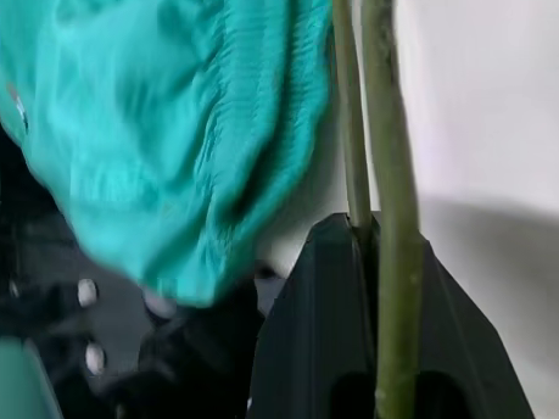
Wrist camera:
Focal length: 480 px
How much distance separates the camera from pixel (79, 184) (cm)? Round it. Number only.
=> 22
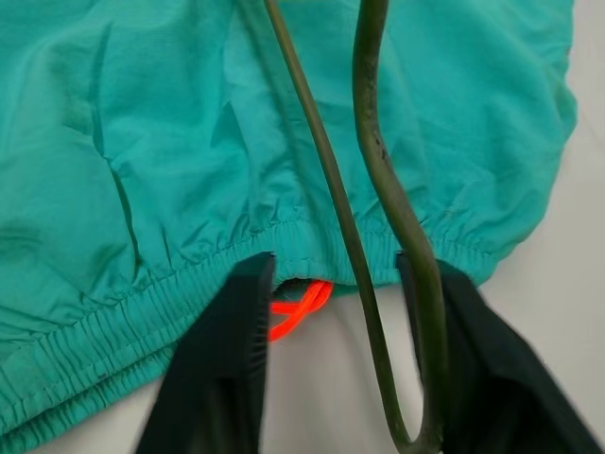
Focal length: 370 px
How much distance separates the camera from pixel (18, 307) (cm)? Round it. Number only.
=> 12
